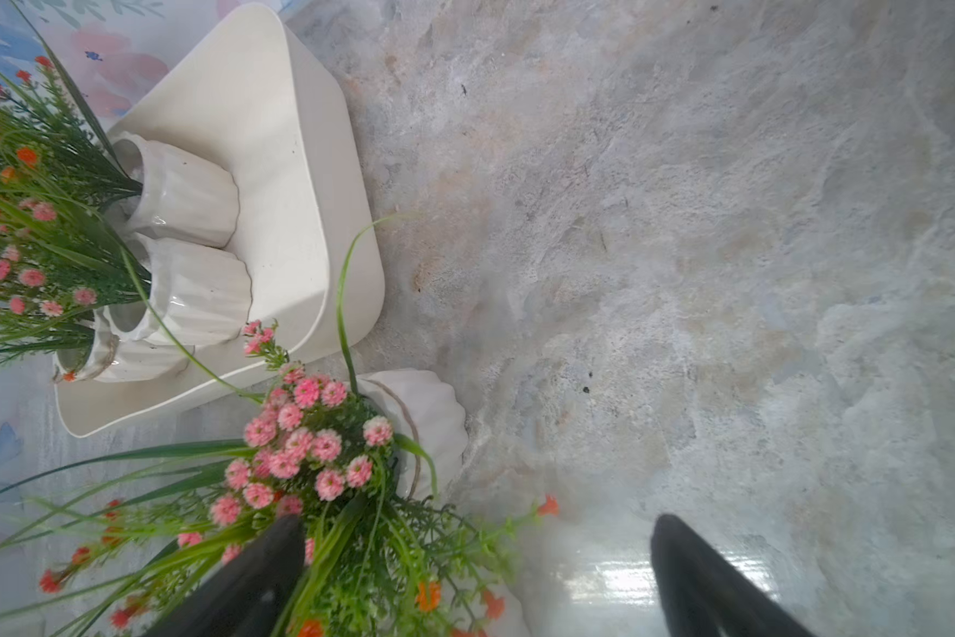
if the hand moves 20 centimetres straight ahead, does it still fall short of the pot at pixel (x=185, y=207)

yes

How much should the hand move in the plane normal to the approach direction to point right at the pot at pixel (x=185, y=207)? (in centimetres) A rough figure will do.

left by 28 centimetres, up by 3 centimetres

